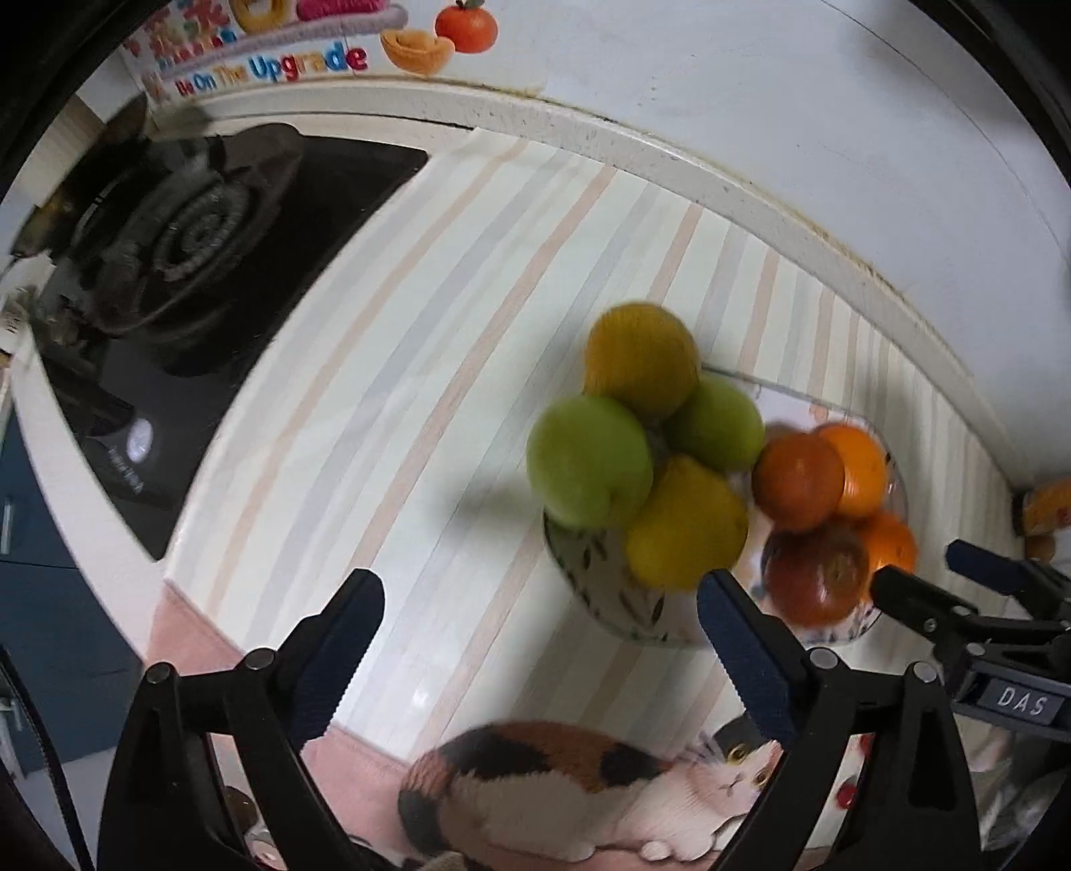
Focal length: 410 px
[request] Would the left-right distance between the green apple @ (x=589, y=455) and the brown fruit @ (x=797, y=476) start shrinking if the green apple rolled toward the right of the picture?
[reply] yes
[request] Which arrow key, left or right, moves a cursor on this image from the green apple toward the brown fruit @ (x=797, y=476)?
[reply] right
